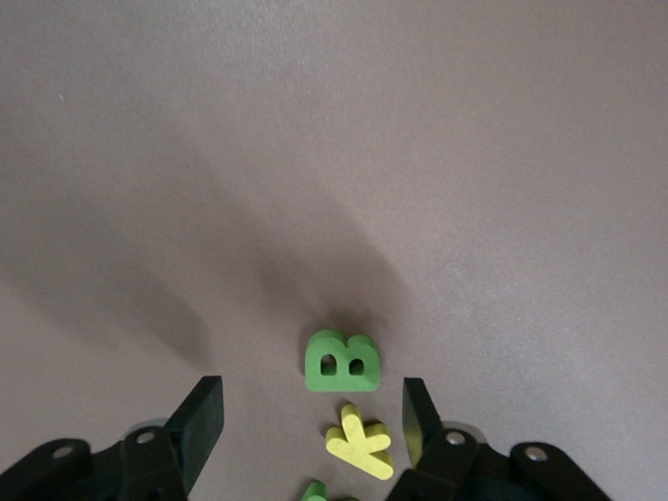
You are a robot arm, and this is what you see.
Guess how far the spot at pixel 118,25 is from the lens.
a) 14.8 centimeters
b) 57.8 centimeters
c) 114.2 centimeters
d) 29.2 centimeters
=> a
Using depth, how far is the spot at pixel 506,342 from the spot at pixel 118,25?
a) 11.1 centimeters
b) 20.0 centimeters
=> b
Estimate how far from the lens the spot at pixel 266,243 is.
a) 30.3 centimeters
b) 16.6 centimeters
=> b
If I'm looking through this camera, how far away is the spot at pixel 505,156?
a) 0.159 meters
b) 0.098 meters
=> a
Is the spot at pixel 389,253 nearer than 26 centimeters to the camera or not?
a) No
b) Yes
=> b
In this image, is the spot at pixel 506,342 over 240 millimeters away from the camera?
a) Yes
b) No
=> b
